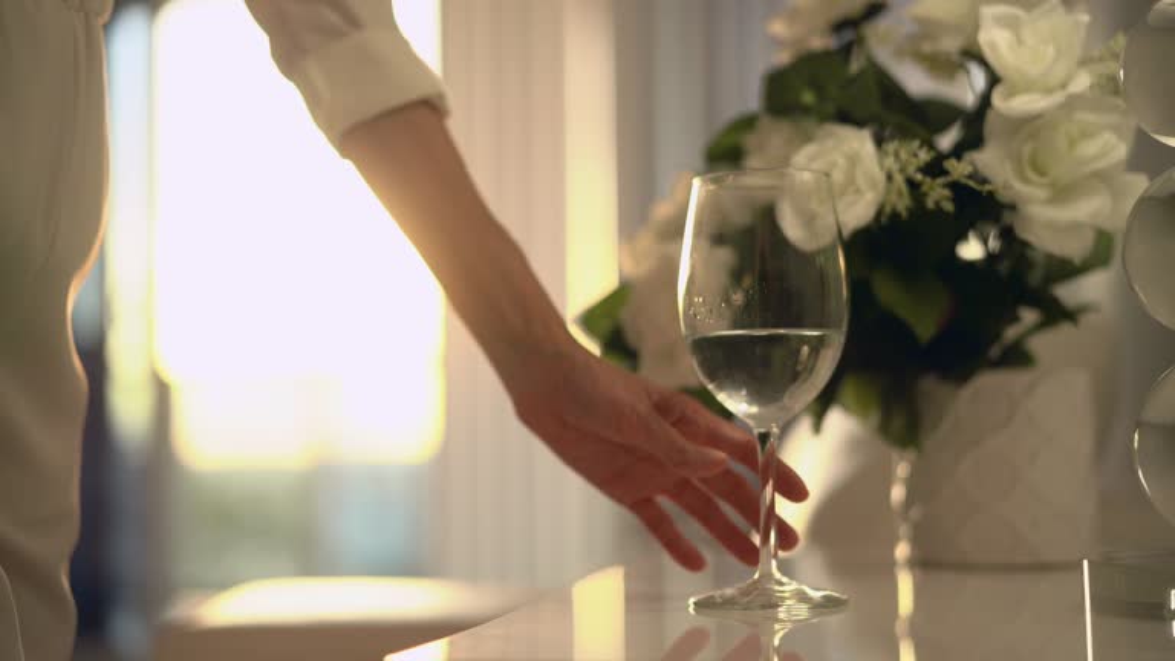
What's the distance to the white rose at pixel [1064, 173] from the camera position? Use meters.
Answer:
approximately 1.17 meters
What's the camera depth reading for the rolled-up cuff at pixel [363, 80]? Use meters.
Answer:
approximately 1.23 meters
The wine glass at pixel [764, 335] vs the white vase at pixel [1004, 465]: is the first one farther from the camera?
Answer:
no
Say the depth of pixel [956, 315]. Use meters.
Answer:
approximately 1.25 meters
Say whether pixel [86, 37] is located less than 1 meter from the camera that shot this.
Answer:
no
